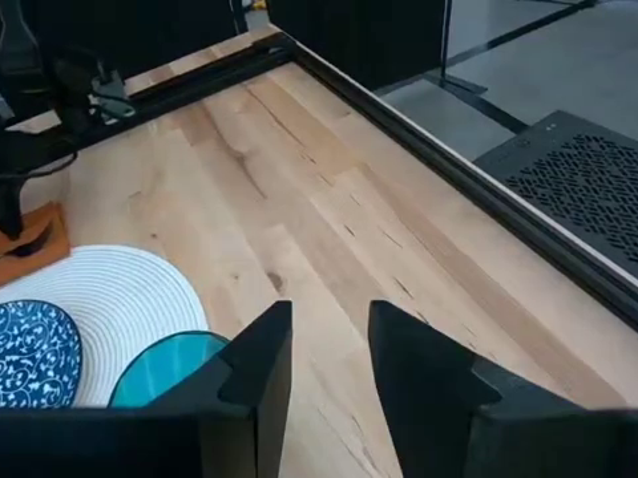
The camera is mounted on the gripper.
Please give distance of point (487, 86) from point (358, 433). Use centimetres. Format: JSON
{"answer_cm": 190.9}
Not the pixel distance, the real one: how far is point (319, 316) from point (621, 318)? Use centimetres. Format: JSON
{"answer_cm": 24.7}
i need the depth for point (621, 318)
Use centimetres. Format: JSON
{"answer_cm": 36.4}
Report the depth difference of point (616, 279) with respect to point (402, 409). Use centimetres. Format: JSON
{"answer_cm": 29.1}
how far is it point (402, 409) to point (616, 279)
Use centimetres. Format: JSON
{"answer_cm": 37.1}
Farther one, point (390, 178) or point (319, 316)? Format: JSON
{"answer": "point (390, 178)"}
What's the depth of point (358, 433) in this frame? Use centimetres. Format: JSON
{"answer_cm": 32.9}
